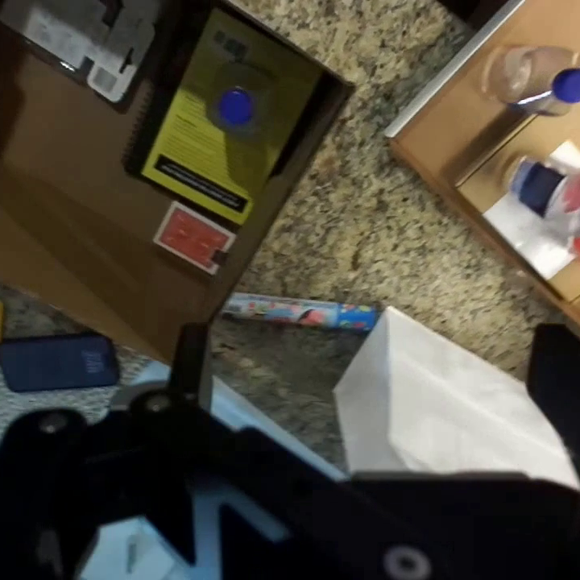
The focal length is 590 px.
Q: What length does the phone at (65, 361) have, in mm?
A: ~150 millimeters.
